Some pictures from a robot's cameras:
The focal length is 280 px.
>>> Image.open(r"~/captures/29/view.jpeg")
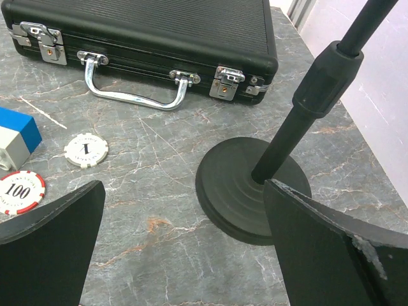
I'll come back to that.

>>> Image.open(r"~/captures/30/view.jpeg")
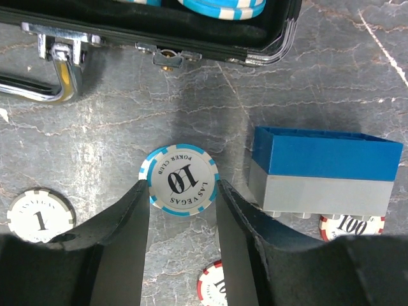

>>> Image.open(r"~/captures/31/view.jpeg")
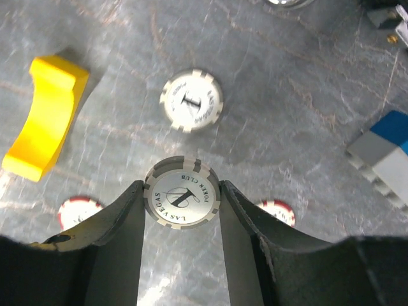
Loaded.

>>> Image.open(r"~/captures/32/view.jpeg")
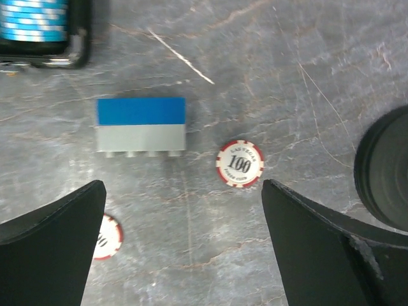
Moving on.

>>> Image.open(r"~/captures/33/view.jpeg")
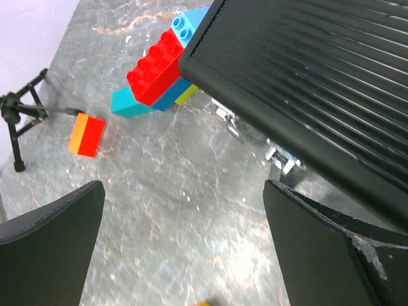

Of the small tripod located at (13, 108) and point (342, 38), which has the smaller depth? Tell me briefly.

Point (342, 38), I think.

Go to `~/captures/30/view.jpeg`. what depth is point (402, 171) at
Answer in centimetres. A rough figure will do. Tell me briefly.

Approximately 18 cm.

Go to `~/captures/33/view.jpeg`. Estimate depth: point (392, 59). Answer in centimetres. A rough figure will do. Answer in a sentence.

It's roughly 12 cm from the lens.

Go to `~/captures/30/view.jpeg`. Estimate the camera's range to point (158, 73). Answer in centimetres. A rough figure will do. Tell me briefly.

Depth: 15 cm.

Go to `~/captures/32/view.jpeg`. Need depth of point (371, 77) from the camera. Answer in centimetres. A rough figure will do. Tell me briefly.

Somewhere near 24 cm.

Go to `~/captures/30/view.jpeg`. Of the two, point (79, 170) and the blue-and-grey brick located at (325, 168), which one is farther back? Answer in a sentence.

That would be point (79, 170).

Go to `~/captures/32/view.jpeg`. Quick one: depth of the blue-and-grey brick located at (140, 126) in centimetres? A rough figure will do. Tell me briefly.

Approximately 20 cm.

